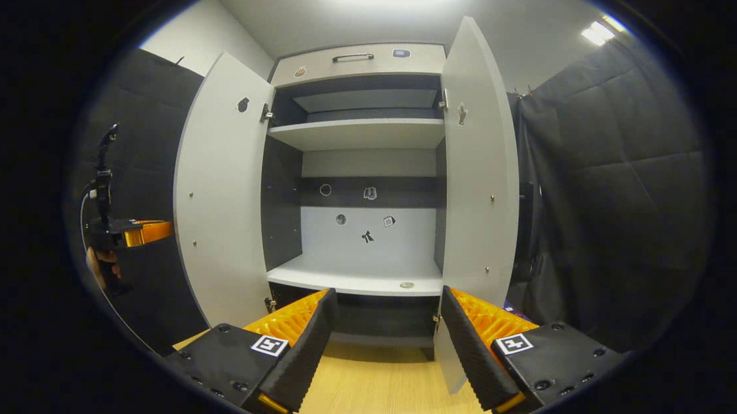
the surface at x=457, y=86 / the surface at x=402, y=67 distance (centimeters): 12
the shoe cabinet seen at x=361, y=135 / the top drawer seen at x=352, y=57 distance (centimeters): 17
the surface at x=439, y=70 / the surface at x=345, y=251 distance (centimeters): 44
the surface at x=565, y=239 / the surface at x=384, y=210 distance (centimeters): 48
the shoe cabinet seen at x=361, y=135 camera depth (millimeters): 345
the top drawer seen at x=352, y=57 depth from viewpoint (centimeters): 28
